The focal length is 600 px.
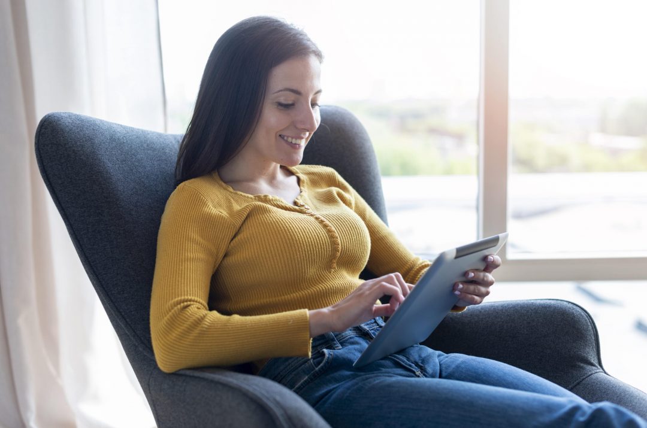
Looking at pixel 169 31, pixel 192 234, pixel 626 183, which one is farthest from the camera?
pixel 626 183

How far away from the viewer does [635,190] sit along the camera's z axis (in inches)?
90.1

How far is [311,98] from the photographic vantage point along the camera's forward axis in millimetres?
1320

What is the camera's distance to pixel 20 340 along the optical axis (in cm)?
171

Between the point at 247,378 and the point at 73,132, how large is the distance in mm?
584

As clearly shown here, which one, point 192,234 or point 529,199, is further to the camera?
point 529,199

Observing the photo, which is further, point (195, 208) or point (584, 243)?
point (584, 243)

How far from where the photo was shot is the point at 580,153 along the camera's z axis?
7.29 feet

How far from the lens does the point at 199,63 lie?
191 cm

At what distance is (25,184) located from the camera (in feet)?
5.51

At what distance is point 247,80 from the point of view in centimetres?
125

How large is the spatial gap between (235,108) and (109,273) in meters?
0.42

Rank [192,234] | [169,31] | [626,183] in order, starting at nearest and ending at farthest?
[192,234] < [169,31] < [626,183]

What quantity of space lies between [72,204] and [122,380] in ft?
3.11

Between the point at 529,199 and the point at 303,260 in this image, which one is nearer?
the point at 303,260

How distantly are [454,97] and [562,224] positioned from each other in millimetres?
664

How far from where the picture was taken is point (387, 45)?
1.99m

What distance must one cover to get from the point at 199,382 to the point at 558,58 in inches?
64.8

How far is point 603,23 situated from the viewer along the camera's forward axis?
1.99 meters

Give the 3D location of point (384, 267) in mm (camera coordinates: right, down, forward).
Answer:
(148, 130, 1476)

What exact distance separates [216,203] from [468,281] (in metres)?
0.53

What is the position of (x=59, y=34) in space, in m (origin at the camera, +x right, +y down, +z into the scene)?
(-0.73, -0.49, 1.66)

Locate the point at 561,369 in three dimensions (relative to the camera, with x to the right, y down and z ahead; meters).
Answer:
(0.51, 0.33, 1.30)
